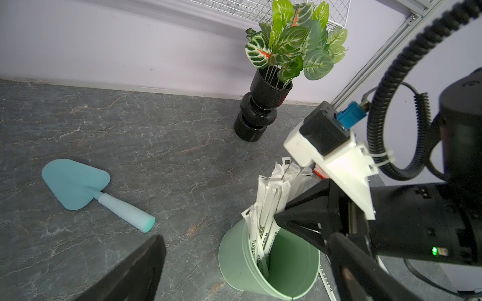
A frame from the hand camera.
The left/right displacement of the teal trowel @ (78, 184) relative to the tool tip is 29.1 centimetres to the left.
Moving straight along its axis, the tool tip reaches the level of the teal trowel @ (78, 184) after 17.7 centimetres.
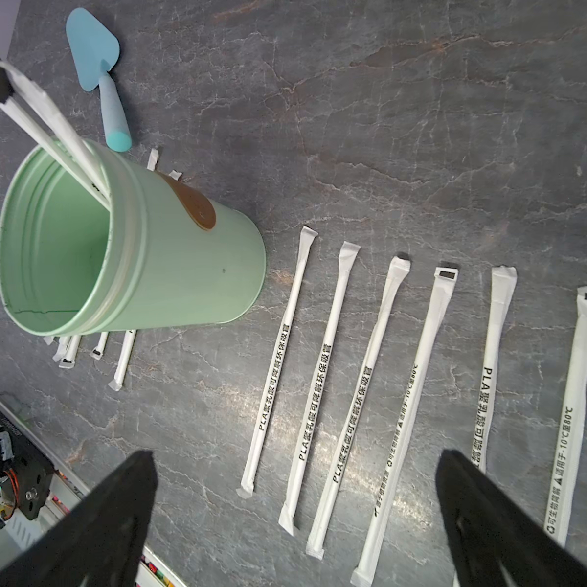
The left/right displacement of the mint-green cup @ (166, 264) relative to the tool tip is 7.7 centimetres to the left.
Moving straight along its axis, the tool tip reaches the level of the mint-green cup @ (166, 264) after 11.7 centimetres.
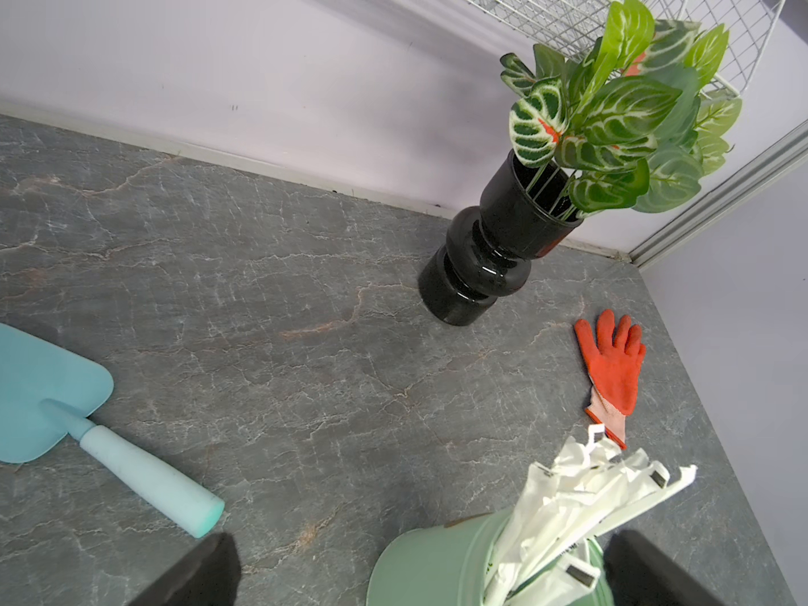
The left/right displacement of the whole blue trowel @ (23, 390) relative to the tool tip is 26.5 centimetres to the left.
Moving straight along its axis, the tool tip reaches the level of the whole blue trowel @ (23, 390) after 15.3 centimetres.
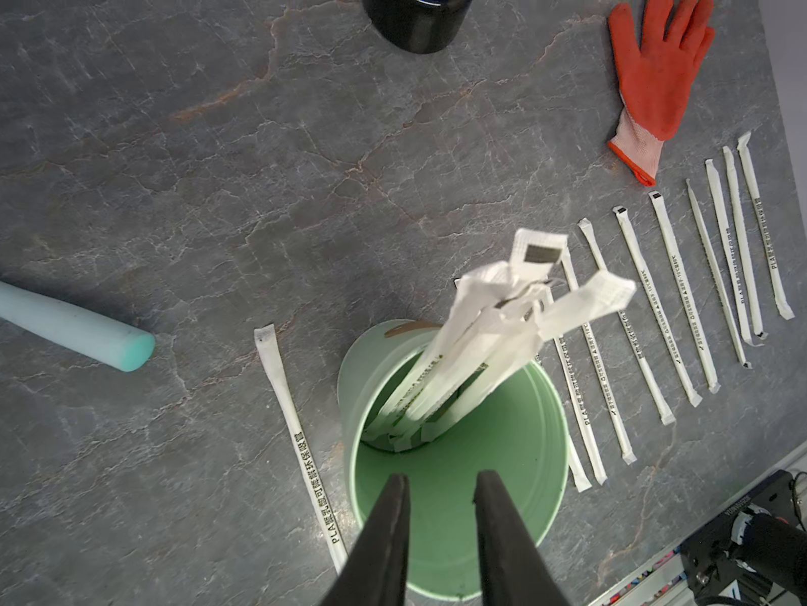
The left/right displacement of the cup @ (516, 446) relative to the tool tip is 4.6 centimetres to the right.
Moving straight along its axis, the tool tip reaches the level of the cup @ (516, 446) after 7.8 centimetres.
